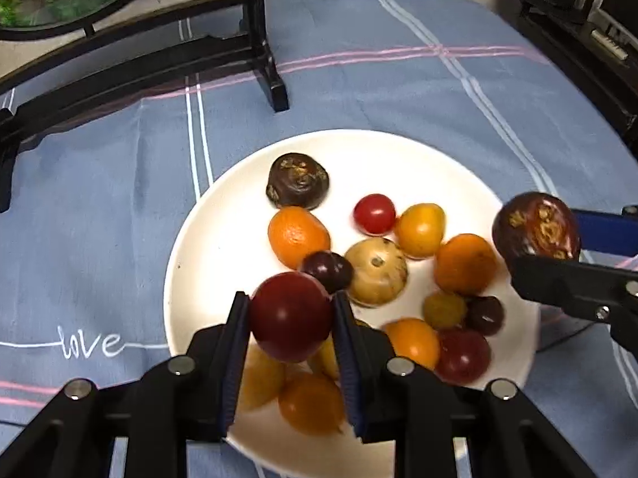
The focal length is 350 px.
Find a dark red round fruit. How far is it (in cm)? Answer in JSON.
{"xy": [289, 314], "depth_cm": 10.7}
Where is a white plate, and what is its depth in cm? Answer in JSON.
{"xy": [221, 215], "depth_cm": 25.0}
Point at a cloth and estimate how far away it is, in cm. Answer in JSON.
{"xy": [402, 79], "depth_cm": 35.5}
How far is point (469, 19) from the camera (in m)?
0.440
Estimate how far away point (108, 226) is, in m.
0.271
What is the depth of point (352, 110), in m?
0.339
